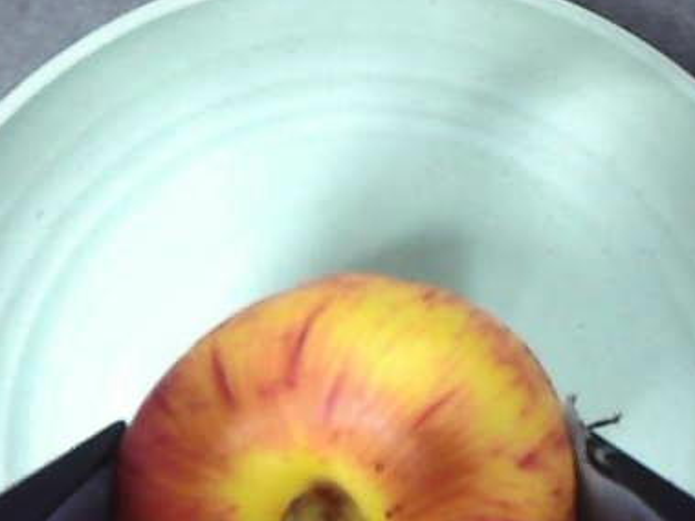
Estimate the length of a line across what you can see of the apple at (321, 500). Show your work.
Real size ≈ 6.1 cm
Edge pixels: (118, 500), (574, 500)
Apparent size = 574 − 118 = 456 px
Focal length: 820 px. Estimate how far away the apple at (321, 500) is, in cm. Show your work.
Distance from the camera = focal length × real size / apparent size = 820 × 6.1 / 456 = 11.0 cm
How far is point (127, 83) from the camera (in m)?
0.172
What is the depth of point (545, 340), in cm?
18.6
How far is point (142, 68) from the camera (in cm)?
17.1
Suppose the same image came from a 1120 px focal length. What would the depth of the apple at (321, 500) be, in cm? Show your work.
Distance from the camera = focal length × real size / apparent size = 1120 × 6.1 / 456 = 15.0 cm
